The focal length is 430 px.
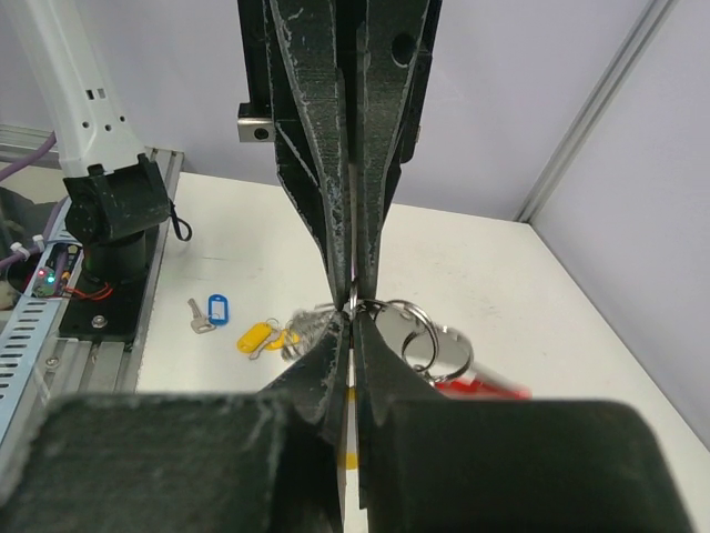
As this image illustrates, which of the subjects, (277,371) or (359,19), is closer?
(359,19)

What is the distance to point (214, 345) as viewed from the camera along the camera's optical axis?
46.8 centimetres

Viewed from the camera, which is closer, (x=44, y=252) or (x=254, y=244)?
(x=44, y=252)

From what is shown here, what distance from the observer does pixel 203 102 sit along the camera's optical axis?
2.267 feet

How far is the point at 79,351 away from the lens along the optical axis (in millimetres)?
420

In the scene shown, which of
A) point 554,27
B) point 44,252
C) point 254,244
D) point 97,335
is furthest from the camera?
point 554,27

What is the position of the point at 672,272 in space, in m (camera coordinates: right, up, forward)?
(0.486, -0.005, 0.656)

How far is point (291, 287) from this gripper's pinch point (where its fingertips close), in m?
0.431

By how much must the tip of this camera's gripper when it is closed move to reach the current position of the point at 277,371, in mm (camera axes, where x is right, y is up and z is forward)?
(-84, -92, 316)

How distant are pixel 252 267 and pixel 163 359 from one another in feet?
0.584

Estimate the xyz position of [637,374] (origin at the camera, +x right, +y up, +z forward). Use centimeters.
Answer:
(42.4, -15.9, 64.6)

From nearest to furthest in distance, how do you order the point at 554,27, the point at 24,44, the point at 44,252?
the point at 24,44 < the point at 44,252 < the point at 554,27

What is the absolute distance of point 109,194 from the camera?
39.8cm

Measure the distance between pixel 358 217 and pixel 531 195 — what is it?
89.5cm

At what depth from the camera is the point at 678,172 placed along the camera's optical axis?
26.05 inches

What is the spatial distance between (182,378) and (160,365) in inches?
1.03

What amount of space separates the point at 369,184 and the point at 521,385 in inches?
19.89

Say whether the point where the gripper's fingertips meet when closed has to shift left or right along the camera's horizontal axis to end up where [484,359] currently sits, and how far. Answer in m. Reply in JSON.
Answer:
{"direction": "right", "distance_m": 0.172}

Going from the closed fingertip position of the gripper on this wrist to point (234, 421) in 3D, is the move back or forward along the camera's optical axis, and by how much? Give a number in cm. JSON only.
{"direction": "back", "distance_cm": 11.6}

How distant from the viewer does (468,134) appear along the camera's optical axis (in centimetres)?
81.7

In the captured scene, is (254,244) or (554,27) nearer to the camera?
(254,244)

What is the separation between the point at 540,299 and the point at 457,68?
16.31 inches

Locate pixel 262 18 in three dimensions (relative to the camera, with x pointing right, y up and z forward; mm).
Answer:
(-32, 86, 146)

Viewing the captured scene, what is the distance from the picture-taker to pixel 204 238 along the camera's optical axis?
1.949 ft

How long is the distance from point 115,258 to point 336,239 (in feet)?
1.340

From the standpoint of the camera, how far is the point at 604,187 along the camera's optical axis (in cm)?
78.7

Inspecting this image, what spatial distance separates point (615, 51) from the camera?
0.757 meters
